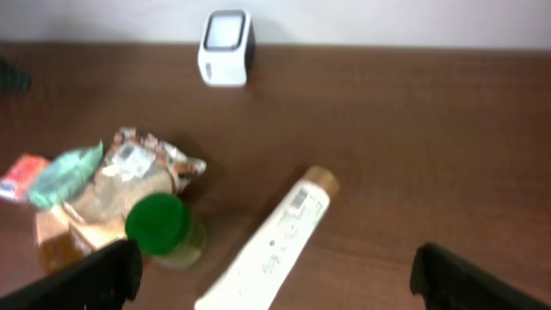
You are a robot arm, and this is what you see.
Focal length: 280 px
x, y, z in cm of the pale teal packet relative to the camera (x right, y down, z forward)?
(-31.3, 4.1, 40.8)
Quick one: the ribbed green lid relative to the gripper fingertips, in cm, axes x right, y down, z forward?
(-12.2, 3.3, 20.7)
